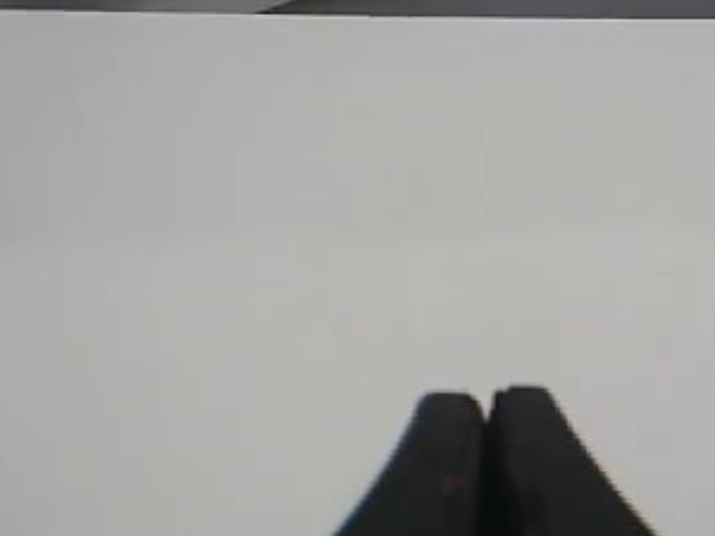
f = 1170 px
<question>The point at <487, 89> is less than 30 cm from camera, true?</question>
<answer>No</answer>
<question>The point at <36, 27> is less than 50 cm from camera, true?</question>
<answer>No</answer>
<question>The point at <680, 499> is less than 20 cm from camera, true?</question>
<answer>No</answer>
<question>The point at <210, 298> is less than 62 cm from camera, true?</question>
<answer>Yes</answer>
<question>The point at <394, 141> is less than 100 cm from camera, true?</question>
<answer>Yes</answer>
